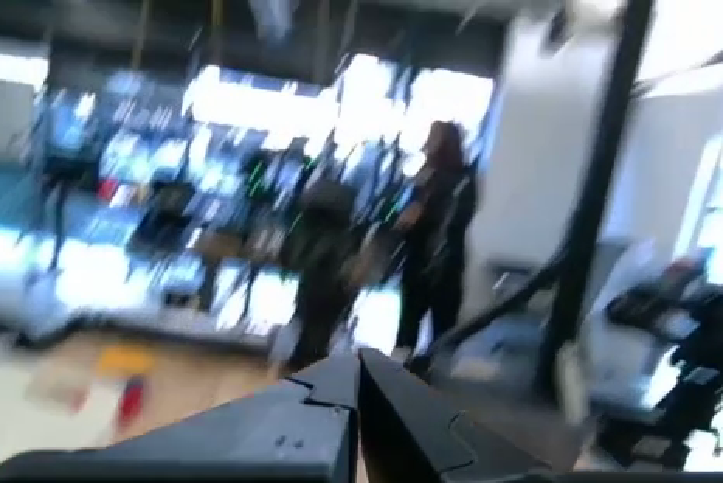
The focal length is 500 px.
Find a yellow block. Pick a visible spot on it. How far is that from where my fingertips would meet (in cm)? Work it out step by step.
Where the fingertips would meet: pixel (355, 372), depth ≈ 11.0 cm
Yellow block: pixel (126, 359), depth ≈ 65.2 cm
Ahead = object depth - fingertip depth = 65.2 - 11.0 = 54.2 cm
Right of the fingertips ≈ -24.8 cm
Down from the fingertips ≈ 7.9 cm
Distance = √(ahead² + right² + down²) = √(54.2² + (-24.8)² + 7.9²) = 60.1 cm
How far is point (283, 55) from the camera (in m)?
4.001
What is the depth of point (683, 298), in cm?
82.3
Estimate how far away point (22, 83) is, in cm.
395.9
